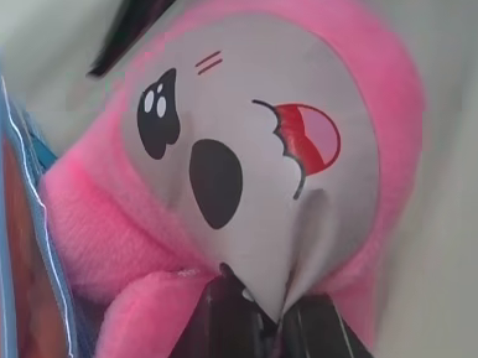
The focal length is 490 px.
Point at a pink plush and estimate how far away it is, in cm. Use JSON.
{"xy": [261, 154], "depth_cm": 8.0}
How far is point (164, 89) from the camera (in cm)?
9.7
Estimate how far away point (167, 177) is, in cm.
9.4
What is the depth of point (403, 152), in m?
0.09
